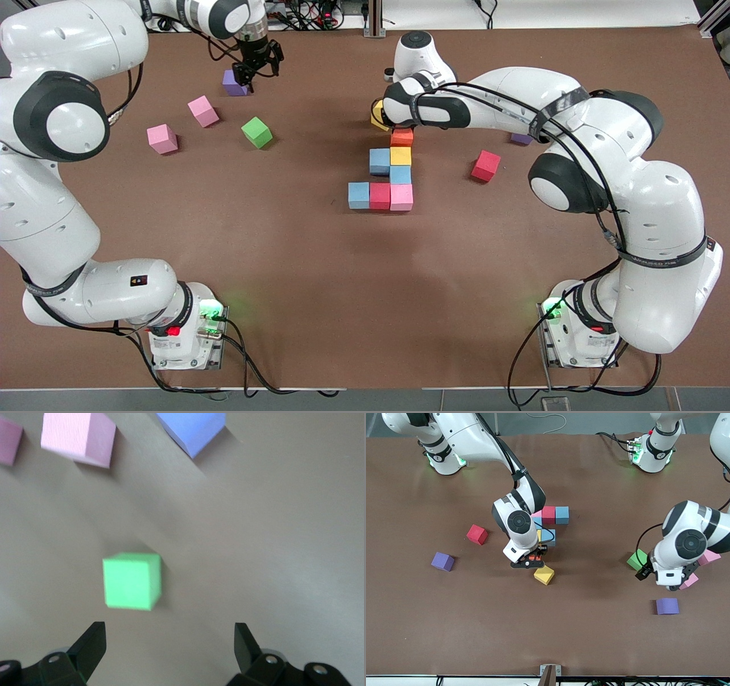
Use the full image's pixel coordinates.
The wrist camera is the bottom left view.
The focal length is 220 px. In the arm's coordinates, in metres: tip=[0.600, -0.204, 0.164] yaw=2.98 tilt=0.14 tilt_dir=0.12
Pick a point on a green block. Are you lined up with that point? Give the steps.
Green block: at (131, 581)
Where the gripper would land: (192, 579)
Gap right in the image ≈ -0.071 m
Gap up in the image ≈ 0.011 m
Image right, in the arm's axes = (cos(yaw), sin(yaw)) = (cos(2.98), sin(2.98)) = (-0.987, 0.161)
Image up, in the arm's axes = (-sin(yaw), cos(yaw)) = (-0.161, -0.987)
Move = gap right × image right + gap up × image up = -0.071 × (-0.987, 0.161) + 0.011 × (-0.161, -0.987) = (0.068, -0.022) m
Goal = tip + move = (0.600, -0.204) + (0.068, -0.022) = (0.668, -0.226) m
Distance to move = √(0.068² + (-0.022)²) = 0.071 m
Lined up (within 0.02 m)? 0.071 ≥ 0.02, so no
